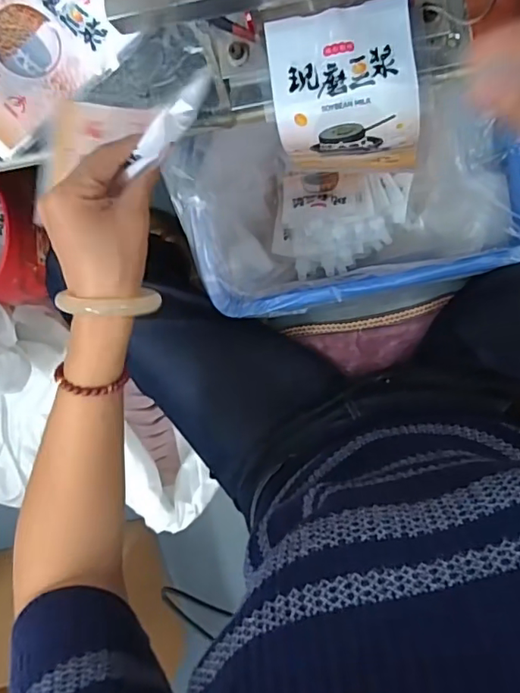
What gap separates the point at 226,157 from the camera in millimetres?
567

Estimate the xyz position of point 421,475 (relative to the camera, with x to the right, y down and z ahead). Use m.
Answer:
(0.098, 0.077, 0.322)

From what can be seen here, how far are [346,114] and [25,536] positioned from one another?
1.193 ft

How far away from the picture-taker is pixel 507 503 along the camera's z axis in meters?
0.248

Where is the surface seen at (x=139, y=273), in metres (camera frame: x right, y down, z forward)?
(-0.083, -0.051, 0.356)

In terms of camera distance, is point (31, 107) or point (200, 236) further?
point (200, 236)

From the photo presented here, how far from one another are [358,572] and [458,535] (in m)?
0.049

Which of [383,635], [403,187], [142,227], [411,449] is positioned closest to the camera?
[383,635]

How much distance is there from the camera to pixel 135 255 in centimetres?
35.0

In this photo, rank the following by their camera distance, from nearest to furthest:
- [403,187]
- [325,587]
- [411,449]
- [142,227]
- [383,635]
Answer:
[383,635]
[325,587]
[142,227]
[411,449]
[403,187]

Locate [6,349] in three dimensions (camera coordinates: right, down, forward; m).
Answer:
(-0.422, 0.004, 0.872)

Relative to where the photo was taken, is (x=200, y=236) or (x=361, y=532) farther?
(x=200, y=236)

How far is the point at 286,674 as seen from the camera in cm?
22.0

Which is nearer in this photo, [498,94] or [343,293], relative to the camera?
[498,94]

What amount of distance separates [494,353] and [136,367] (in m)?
0.408

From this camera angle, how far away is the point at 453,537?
0.244 m

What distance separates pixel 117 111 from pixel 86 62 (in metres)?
0.042

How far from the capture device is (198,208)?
0.542 meters

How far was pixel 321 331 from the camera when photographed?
0.641m

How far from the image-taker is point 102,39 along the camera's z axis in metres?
0.386

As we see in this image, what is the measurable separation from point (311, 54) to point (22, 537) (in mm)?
384

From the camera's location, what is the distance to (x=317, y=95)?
0.335 m

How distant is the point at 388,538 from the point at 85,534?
0.739 ft
